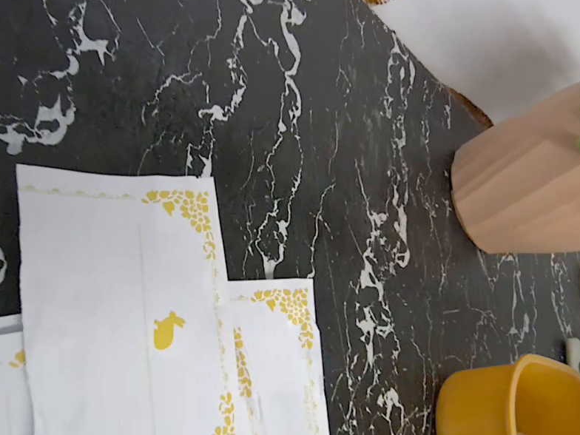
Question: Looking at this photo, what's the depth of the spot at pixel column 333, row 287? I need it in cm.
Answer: About 34.4cm.

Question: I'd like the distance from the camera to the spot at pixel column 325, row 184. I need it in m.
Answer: Close to 0.365m.

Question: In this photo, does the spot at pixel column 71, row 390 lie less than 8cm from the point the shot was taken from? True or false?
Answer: False.

